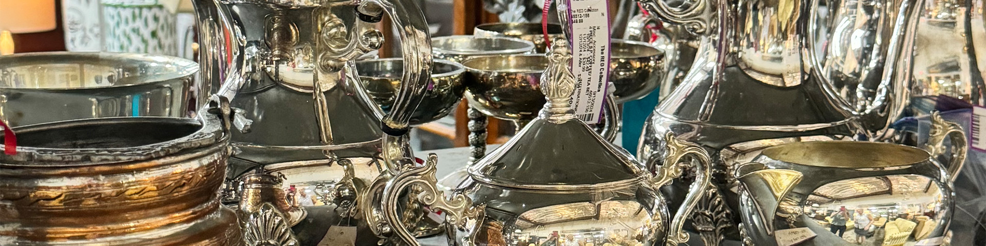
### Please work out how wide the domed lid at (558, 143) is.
The span of the domed lid at (558, 143) from edge to edge is 3.2 in.

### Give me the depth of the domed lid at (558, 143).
The distance between the camera and the domed lid at (558, 143) comes out to 29.7 in.

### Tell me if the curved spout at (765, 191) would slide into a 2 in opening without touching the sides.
Yep

